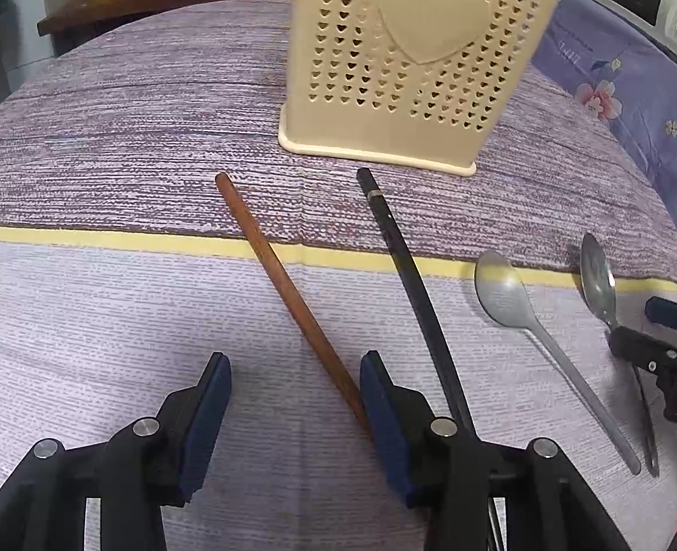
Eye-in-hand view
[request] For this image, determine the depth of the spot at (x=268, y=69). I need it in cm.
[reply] 26.4 cm
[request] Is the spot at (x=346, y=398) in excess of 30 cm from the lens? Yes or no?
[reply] No
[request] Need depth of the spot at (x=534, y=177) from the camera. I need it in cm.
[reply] 24.5 cm
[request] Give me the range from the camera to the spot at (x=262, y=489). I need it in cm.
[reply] 10.2 cm
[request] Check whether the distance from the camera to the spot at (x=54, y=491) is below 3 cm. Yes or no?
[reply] No
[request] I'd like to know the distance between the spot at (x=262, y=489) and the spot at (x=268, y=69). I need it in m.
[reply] 0.299 m
